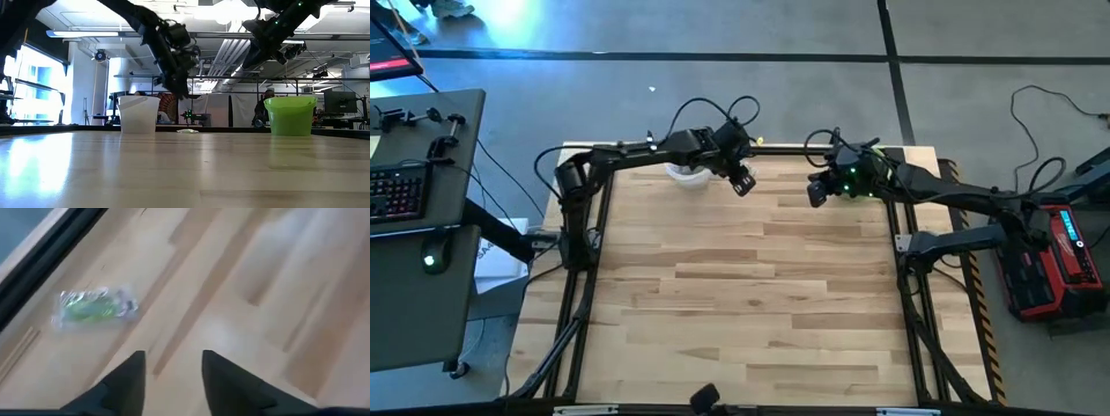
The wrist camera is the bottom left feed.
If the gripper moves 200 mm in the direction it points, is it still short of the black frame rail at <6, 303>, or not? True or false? false
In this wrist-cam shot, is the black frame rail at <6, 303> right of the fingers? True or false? false
